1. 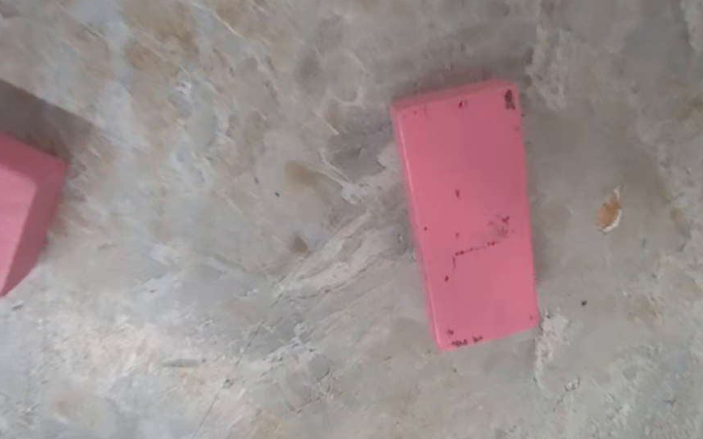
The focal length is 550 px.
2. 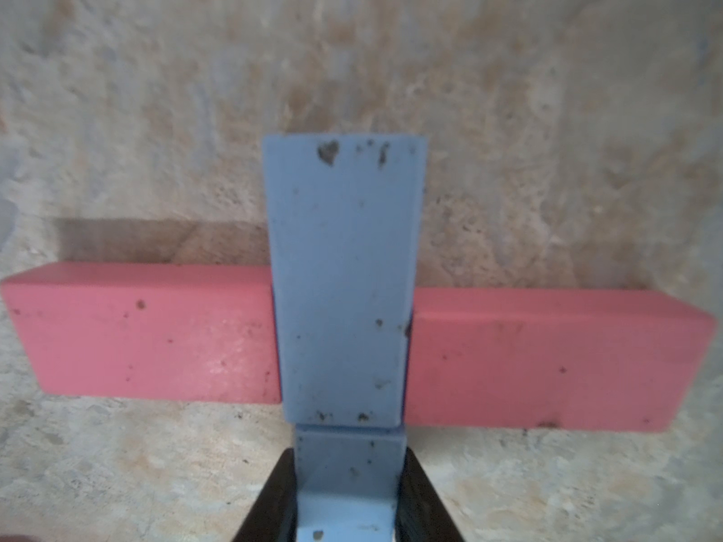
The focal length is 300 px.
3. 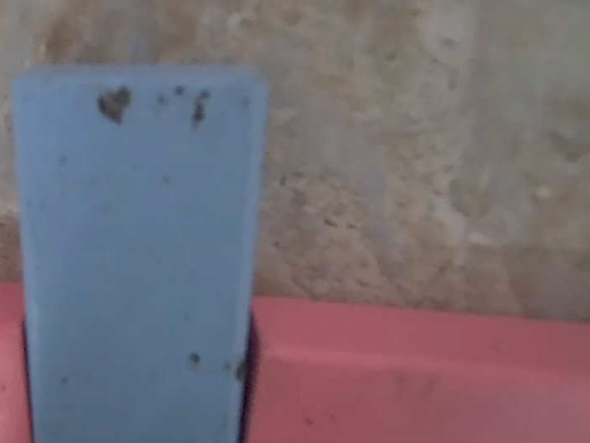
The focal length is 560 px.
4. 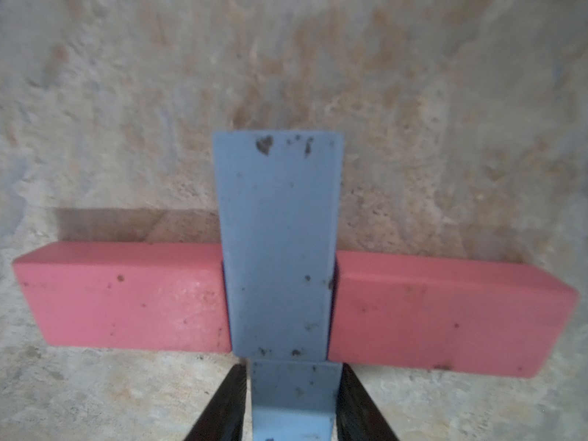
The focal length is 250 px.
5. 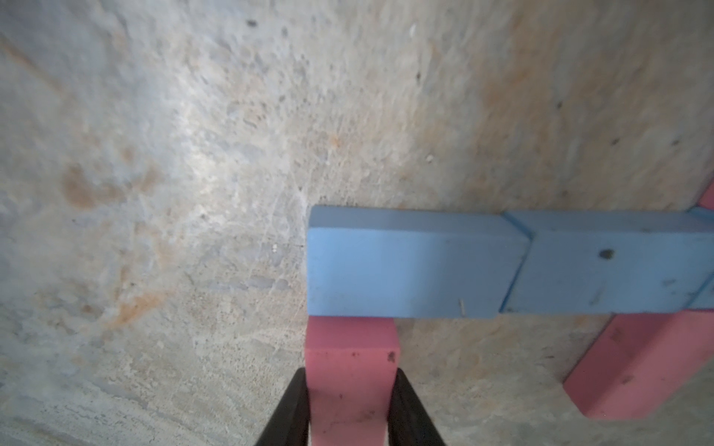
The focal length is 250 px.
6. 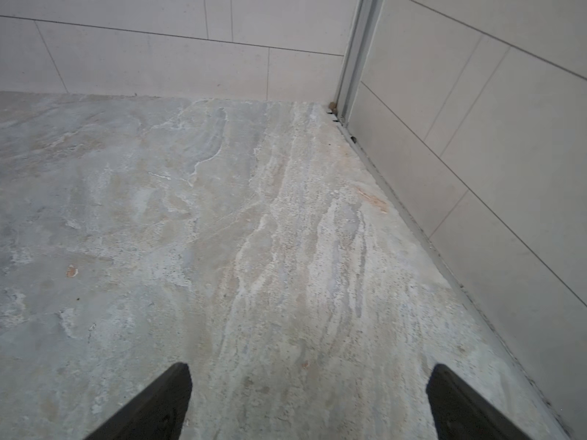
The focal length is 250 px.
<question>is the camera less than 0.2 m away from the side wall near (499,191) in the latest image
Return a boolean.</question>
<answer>false</answer>
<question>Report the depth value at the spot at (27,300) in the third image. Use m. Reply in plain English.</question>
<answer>The spot at (27,300) in the third image is at a depth of 0.064 m.</answer>
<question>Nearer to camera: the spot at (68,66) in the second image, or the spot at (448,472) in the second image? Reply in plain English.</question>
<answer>Measured from the camera, the closer of the spot at (68,66) in the second image and the spot at (448,472) in the second image is the spot at (68,66) in the second image.</answer>
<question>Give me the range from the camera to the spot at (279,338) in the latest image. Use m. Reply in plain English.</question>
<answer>The photo places the spot at (279,338) in the latest image at a depth of 0.195 m.</answer>
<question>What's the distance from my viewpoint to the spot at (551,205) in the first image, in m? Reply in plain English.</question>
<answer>The range from the camera to the spot at (551,205) in the first image is 0.147 m.</answer>
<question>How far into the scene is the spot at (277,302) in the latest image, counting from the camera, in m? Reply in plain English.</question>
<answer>The depth of the spot at (277,302) in the latest image is 0.213 m.</answer>
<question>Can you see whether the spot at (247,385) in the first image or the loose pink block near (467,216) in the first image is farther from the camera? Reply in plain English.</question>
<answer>As for the spot at (247,385) in the first image and the loose pink block near (467,216) in the first image, the farther away is the spot at (247,385) in the first image.</answer>
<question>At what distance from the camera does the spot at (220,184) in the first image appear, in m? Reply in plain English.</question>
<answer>From the lens, the spot at (220,184) in the first image is about 0.142 m away.</answer>
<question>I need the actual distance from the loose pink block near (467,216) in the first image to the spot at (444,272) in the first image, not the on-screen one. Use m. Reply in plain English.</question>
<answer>The spot at (444,272) in the first image lies at a distance from the loose pink block near (467,216) in the first image of about 0.015 m.</answer>
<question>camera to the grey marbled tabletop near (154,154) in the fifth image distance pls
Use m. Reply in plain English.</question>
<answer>The scene depth at the grey marbled tabletop near (154,154) in the fifth image is 0.069 m.</answer>
